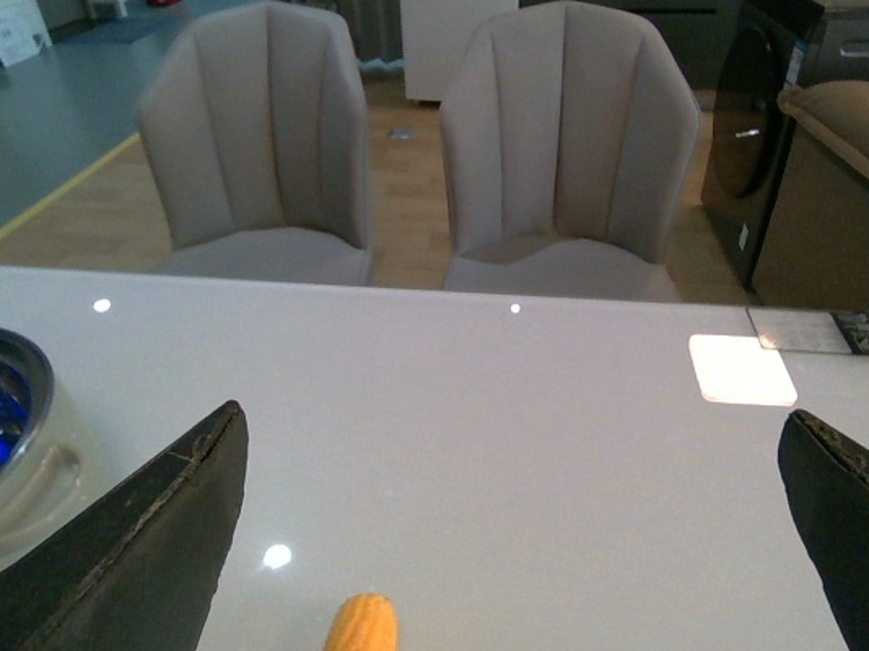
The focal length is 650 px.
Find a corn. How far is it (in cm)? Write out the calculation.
Pixel: (362, 632)
Edge pixels: (331, 630), (397, 630)
Size in the image = 397 - 331 = 66 px
Physical size ≈ 3.9 cm
Distance from the camera = focal length · physical size / size in the image = 650 · 3.9 / 66 = 38.4 cm
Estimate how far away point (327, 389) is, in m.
0.64
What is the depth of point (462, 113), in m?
1.19
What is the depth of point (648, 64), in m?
1.13
